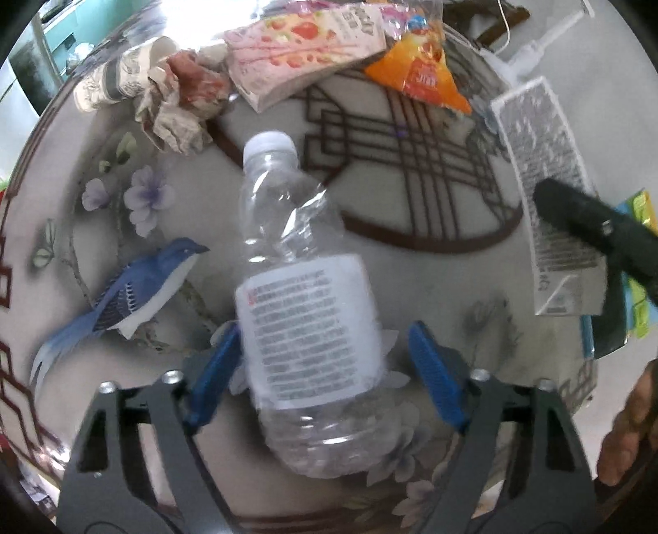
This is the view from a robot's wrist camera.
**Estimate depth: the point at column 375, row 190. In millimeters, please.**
Roughly 173 mm.

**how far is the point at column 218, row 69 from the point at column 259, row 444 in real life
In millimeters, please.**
Roughly 244 mm.

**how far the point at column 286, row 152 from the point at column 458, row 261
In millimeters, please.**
Roughly 145 mm.

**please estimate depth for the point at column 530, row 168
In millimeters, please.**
Roughly 80 mm.

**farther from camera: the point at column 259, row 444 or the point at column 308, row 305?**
The point at column 259, row 444.

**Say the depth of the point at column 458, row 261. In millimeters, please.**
Roughly 176 mm.

